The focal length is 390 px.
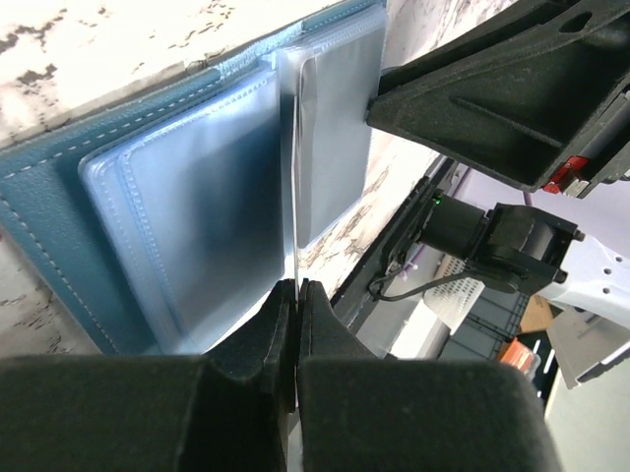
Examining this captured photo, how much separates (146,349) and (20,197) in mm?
66

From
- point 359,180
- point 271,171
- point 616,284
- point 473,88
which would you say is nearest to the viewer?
point 271,171

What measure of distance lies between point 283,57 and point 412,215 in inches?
12.16

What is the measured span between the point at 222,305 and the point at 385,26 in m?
0.126

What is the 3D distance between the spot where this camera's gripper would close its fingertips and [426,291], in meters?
0.893

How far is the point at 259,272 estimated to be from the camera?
0.511ft

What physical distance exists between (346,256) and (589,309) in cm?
25.6

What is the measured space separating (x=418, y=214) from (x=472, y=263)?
7.6 cm

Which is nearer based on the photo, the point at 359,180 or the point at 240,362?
the point at 240,362

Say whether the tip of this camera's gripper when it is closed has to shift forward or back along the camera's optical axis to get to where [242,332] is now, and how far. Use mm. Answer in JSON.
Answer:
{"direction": "back", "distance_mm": 57}

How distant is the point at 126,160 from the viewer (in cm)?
8.1

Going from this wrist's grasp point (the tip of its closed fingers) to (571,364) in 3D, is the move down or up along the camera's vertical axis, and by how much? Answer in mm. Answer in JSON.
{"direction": "down", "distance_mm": 224}

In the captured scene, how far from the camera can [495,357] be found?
237.8 centimetres

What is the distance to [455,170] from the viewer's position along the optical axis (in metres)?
0.501

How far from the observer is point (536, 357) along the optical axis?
232.3cm

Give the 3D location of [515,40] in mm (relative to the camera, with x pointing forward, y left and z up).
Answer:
(145, -75, 76)

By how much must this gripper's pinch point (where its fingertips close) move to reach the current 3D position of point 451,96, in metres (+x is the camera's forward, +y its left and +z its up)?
(0.011, -0.062, 0.079)

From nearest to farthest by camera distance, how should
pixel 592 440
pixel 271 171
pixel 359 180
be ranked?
pixel 271 171, pixel 359 180, pixel 592 440

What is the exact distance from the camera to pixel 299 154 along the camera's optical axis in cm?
14.0

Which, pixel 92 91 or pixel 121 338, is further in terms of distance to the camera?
pixel 121 338

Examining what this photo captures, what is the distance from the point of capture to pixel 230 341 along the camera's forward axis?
0.286 ft

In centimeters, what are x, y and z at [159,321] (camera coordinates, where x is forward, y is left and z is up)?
(11.5, 4.7, -2.4)

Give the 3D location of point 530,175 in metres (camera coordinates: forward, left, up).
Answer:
(0.169, -0.093, 0.029)

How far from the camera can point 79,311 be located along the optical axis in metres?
0.097

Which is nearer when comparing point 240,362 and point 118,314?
point 240,362

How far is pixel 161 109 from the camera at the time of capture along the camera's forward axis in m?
0.089
